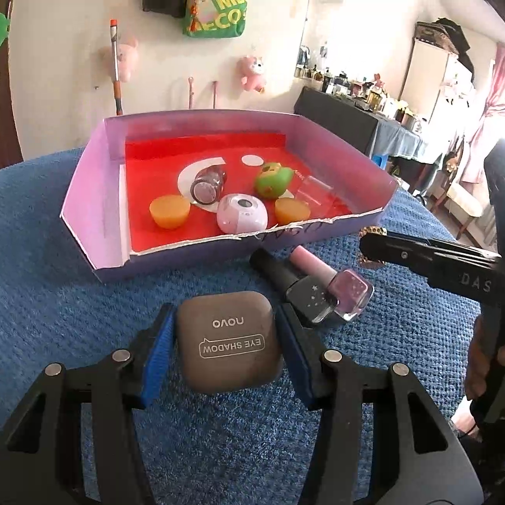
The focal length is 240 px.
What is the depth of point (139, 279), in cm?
17.6
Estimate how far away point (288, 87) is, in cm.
131.1
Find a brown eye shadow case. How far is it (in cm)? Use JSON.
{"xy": [229, 342], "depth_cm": 9.8}
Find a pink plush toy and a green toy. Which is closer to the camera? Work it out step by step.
Pink plush toy: pixel (252, 73), depth ≈ 109.9 cm
Green toy: pixel (272, 179), depth ≈ 25.0 cm
Compare the depths: 25.0 < 109.9
Closer to the camera: green toy
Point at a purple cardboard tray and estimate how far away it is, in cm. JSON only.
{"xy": [87, 194], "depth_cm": 17.4}
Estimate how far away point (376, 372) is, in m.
0.065
